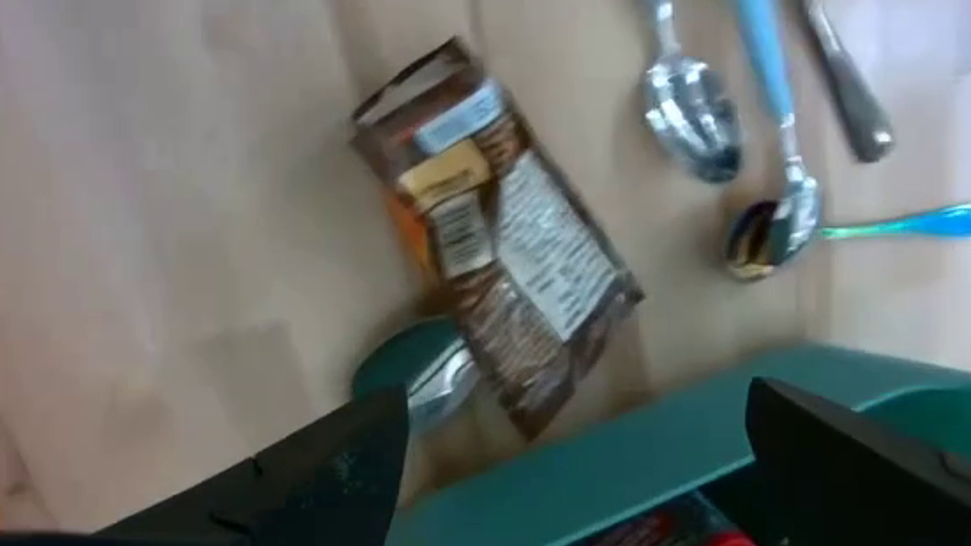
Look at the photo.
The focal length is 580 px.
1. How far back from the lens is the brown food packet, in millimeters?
It's 203 millimeters away.
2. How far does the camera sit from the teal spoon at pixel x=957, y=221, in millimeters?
The camera is 282 millimeters from the teal spoon at pixel x=957, y=221.
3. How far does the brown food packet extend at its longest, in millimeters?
120 millimeters end to end.
